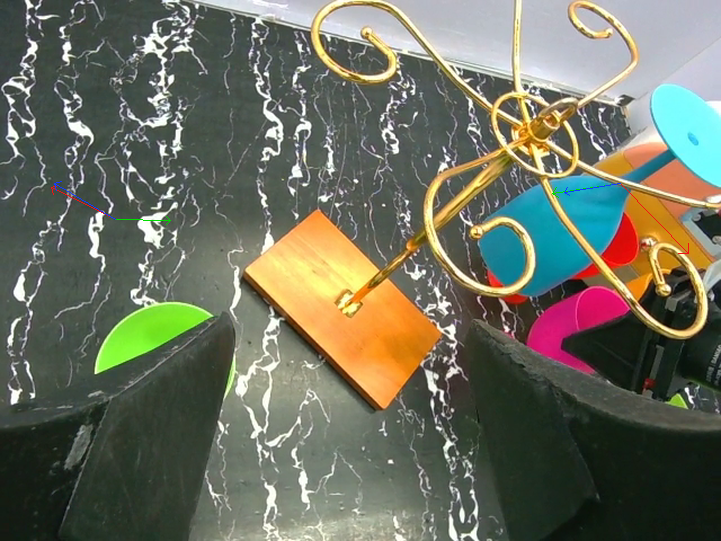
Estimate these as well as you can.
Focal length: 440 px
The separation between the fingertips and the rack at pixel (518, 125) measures 16.3 cm.
